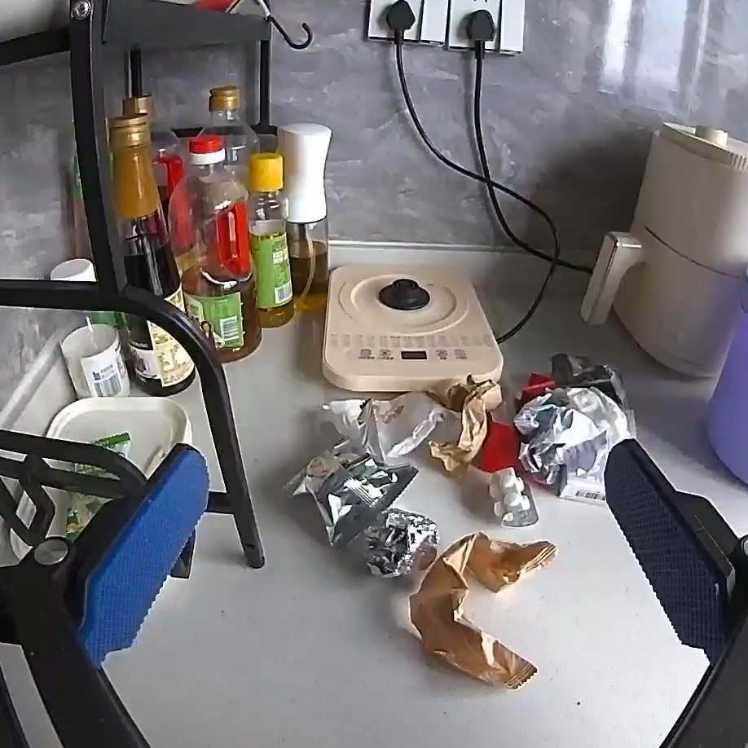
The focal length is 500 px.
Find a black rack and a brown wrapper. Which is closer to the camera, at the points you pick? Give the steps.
Black rack: at (134, 25), depth: about 16.6 cm
Brown wrapper: at (469, 401), depth: about 37.4 cm
Depths: 16.6 < 37.4
Closer: black rack
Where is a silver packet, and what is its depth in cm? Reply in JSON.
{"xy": [397, 540], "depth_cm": 28.3}
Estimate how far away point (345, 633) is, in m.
0.256
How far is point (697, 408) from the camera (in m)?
0.457
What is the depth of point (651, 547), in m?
0.083
